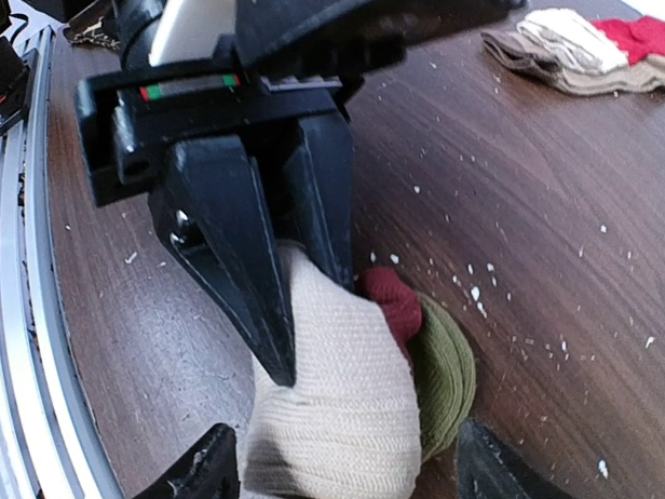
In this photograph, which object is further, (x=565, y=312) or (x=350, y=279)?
(x=565, y=312)

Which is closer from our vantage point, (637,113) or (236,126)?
(236,126)

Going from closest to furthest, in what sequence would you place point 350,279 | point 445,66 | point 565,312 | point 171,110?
point 171,110 → point 350,279 → point 565,312 → point 445,66

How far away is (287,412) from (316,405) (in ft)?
0.035

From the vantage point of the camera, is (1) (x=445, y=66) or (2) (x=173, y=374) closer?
(2) (x=173, y=374)

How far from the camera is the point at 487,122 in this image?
0.204 m

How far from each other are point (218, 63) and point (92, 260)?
14.5 centimetres

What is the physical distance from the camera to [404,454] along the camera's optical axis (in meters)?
0.092

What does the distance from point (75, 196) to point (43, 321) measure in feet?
0.291

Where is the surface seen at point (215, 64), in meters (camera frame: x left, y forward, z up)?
(0.035, 0.096, 0.055)

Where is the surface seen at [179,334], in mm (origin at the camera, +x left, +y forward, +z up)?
(70, 156, -39)

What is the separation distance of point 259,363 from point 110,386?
8.6cm

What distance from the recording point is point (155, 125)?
3.31 inches

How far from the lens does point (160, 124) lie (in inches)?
3.34

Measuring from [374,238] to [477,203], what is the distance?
0.189 feet

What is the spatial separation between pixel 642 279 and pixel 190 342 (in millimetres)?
232

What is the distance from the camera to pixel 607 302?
0.473ft

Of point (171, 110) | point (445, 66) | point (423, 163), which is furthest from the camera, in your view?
point (445, 66)

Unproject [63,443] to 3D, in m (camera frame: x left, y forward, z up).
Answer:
(0.133, 0.129, -0.095)

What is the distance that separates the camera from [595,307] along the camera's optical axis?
144 mm

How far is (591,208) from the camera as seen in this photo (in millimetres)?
170

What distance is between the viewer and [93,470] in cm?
12.4

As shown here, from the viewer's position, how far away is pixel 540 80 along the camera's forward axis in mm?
225
